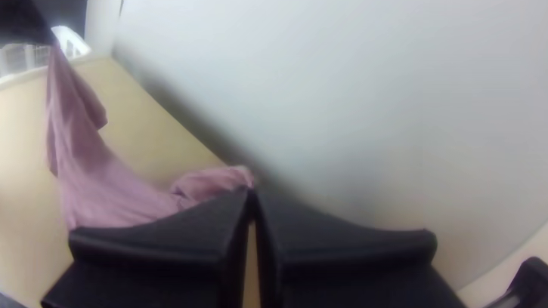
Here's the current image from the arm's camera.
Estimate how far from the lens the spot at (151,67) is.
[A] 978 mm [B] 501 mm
[A]
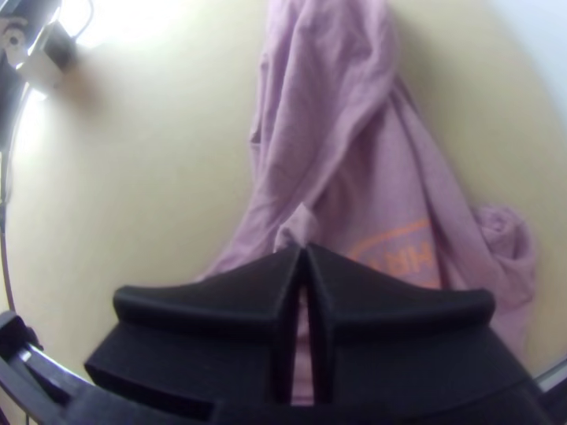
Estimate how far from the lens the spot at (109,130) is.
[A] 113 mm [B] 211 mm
[B]
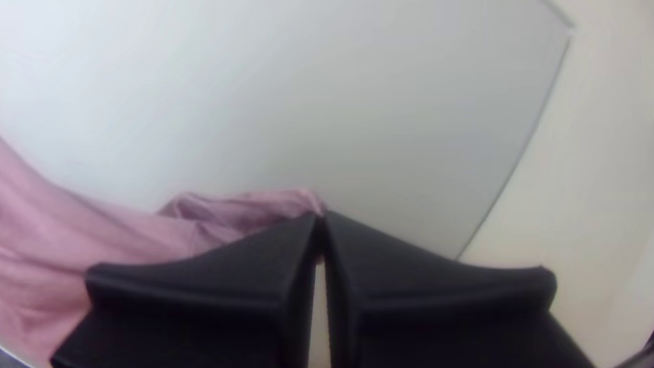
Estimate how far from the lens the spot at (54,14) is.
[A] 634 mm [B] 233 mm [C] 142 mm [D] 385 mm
[A]
